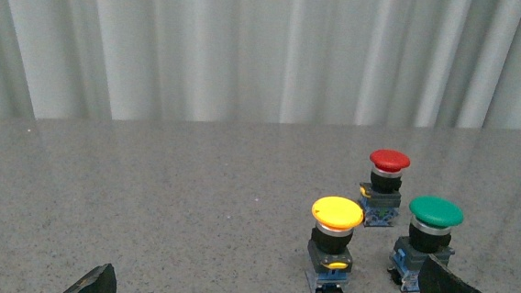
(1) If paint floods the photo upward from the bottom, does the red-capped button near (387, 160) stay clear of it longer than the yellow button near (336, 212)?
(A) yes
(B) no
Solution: (A) yes
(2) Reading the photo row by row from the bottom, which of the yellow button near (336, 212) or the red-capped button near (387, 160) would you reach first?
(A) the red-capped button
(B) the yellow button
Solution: (B) the yellow button
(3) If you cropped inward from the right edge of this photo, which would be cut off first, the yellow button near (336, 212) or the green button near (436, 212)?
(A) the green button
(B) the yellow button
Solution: (A) the green button
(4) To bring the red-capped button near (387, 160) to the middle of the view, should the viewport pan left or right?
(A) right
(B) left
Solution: (A) right
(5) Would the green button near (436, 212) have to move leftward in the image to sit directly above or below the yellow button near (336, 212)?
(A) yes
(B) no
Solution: (A) yes
